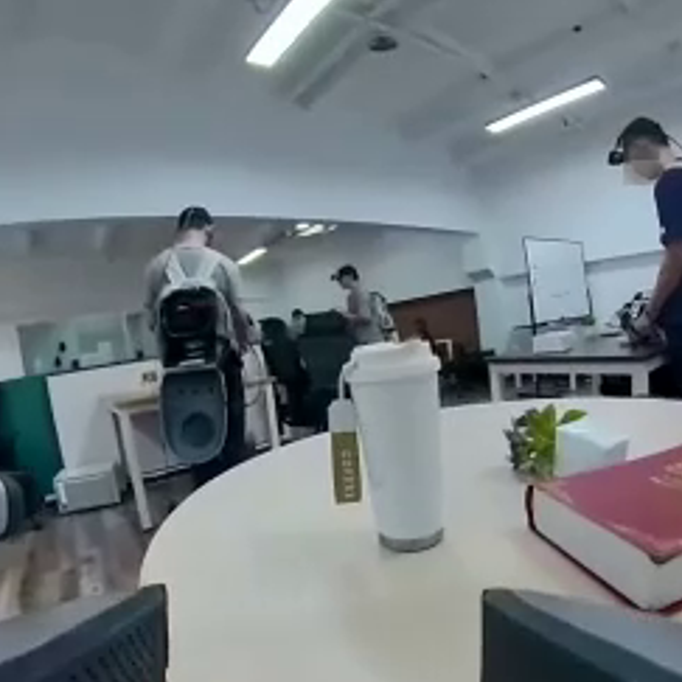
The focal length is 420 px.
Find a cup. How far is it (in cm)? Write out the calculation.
Position in the image: (399, 444)
Edge pixels: (360, 448), (438, 445)
Apparent size = √((438 - 360)² + (448 - 445)²) = 78 px
Physical size ≈ 7.3 cm
Depth = focal length · physical size / apparent size = 420 · 7.3 / 78 = 39.3 cm
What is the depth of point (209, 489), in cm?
67.5
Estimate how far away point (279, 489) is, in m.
0.640
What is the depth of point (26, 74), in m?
2.613
